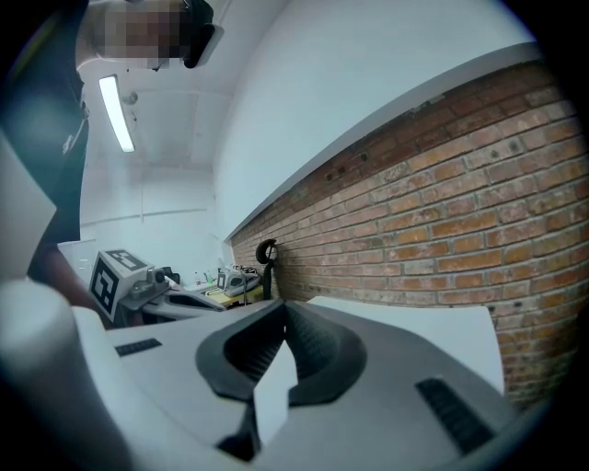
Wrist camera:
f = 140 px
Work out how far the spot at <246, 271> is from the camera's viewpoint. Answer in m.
Roughly 1.331 m
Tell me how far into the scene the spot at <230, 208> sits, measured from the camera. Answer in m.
Roughly 1.642 m
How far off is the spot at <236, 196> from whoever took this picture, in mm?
Roughly 1406 mm
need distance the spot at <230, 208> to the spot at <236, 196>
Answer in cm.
Roughly 30.0 cm
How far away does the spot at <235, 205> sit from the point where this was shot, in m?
Roughly 1.466 m
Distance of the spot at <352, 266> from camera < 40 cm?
No
